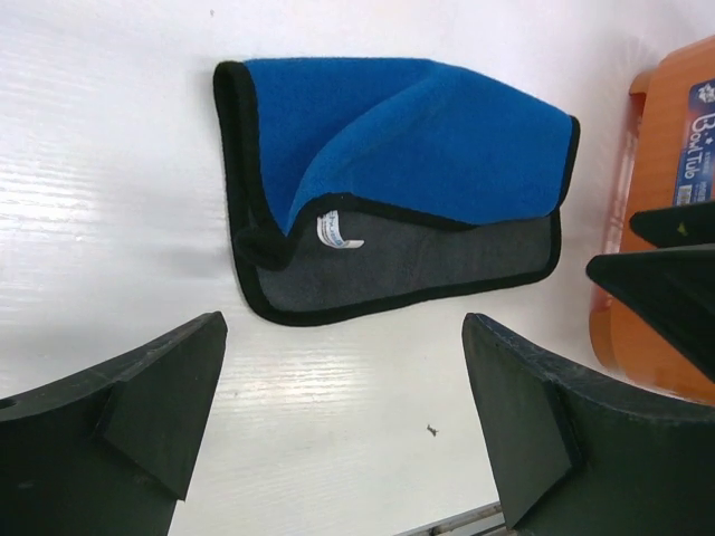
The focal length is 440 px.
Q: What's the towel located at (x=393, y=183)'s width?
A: approx. 158 millimeters
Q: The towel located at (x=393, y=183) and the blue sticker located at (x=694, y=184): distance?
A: approx. 277 millimeters
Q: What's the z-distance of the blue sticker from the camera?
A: approx. 367 millimeters
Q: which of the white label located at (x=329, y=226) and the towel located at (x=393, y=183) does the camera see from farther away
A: the towel
